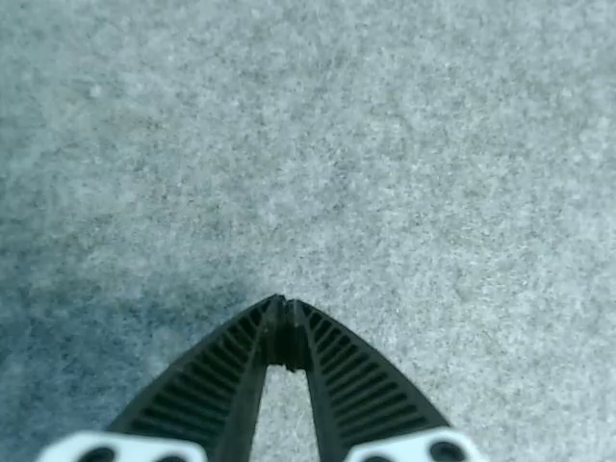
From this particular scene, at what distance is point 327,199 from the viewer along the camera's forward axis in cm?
15.3

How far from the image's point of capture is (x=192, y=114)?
150mm

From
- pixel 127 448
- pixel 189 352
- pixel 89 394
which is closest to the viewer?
pixel 127 448

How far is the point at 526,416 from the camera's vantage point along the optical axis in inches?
6.13

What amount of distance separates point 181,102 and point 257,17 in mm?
43

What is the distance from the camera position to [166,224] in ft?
0.47

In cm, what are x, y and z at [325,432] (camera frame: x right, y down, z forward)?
(0.1, 3.9, 8.4)

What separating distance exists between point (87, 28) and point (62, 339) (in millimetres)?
103

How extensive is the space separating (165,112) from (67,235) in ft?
0.17

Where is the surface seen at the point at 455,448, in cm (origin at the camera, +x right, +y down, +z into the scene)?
(2.3, 3.7, 7.5)

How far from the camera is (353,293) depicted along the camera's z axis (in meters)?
0.15

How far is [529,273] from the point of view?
16.4 cm

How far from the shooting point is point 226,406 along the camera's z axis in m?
0.09

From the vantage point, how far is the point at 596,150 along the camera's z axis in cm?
17.7

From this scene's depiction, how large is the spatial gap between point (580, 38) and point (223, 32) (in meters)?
0.15

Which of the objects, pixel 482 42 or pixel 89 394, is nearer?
pixel 89 394

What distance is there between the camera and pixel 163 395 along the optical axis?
8.7cm

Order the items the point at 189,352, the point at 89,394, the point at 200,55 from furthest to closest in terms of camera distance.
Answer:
the point at 200,55 → the point at 89,394 → the point at 189,352

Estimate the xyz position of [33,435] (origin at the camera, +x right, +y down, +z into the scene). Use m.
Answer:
(-0.085, 0.060, 0.127)

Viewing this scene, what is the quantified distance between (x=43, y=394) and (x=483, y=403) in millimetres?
143

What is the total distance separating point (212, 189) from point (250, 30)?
0.06 meters

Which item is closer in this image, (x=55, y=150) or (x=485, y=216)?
(x=55, y=150)
